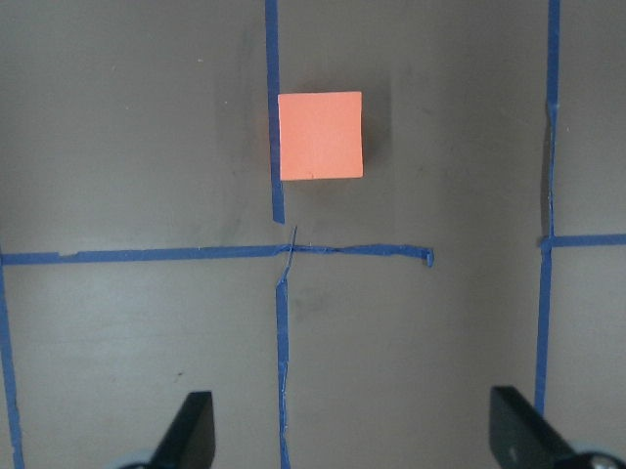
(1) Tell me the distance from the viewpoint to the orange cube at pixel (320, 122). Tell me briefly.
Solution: The orange cube at pixel (320, 122) is at a depth of 32.5 cm.
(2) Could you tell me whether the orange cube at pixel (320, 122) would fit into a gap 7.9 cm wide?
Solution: Yes.
